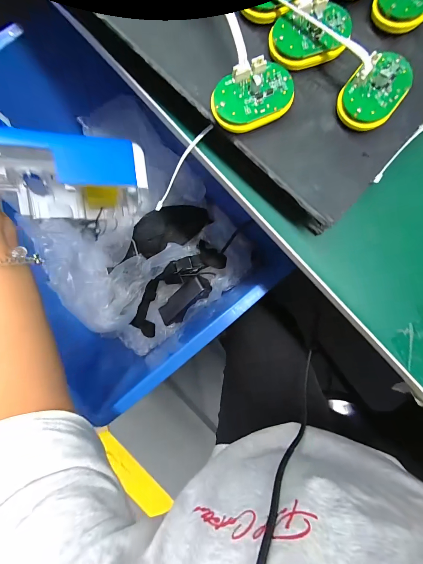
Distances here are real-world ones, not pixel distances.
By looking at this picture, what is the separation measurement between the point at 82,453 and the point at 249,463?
16.2 centimetres

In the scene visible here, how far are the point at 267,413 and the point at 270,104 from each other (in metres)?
0.47

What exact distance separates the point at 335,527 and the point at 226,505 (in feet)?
0.27

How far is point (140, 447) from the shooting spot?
915 mm

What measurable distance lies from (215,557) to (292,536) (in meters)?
0.05

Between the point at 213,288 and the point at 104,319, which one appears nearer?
the point at 104,319

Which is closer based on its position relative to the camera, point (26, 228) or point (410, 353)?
point (410, 353)

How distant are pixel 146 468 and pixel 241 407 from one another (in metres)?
0.69

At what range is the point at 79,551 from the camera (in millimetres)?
154

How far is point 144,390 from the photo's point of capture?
363 mm

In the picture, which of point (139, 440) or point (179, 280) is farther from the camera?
point (139, 440)

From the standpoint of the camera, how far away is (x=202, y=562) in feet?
0.56

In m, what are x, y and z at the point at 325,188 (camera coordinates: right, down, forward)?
(0.081, -0.067, 0.173)

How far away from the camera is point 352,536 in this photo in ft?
0.60

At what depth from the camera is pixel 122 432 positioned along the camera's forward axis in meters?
0.91

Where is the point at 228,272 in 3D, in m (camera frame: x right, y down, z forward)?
(0.036, -0.022, 0.522)

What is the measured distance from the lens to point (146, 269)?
1.591ft

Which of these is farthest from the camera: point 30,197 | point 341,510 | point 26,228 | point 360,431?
point 26,228

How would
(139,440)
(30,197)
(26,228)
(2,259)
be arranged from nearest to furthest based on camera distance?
(2,259) < (30,197) < (26,228) < (139,440)

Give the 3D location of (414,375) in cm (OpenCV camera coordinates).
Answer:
(16.5, 7.6, 20.3)

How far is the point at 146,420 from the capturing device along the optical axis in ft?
3.02

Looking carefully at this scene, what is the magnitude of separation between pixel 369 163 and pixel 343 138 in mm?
26

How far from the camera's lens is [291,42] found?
0.16 m
